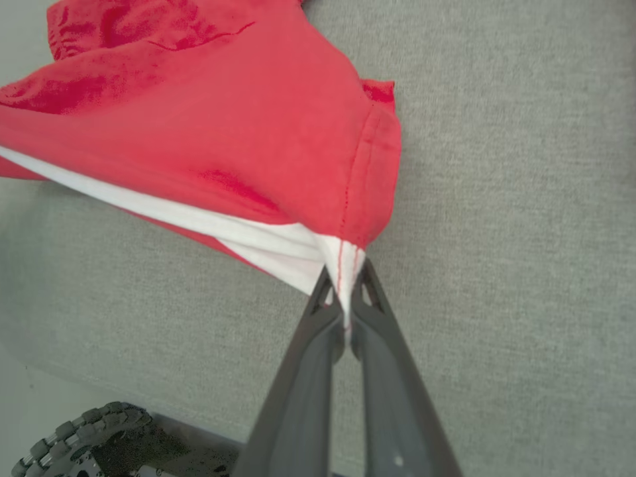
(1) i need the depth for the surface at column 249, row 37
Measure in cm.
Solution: Depth: 20.7 cm.
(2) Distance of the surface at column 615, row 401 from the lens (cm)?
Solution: Depth: 13.2 cm.
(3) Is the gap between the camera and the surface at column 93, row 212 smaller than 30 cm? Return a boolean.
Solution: true
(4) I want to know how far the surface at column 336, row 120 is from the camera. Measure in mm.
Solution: It's about 156 mm away.
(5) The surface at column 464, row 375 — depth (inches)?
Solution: Maybe 6.0 in.
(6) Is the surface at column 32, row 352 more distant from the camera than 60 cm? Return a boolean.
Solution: false
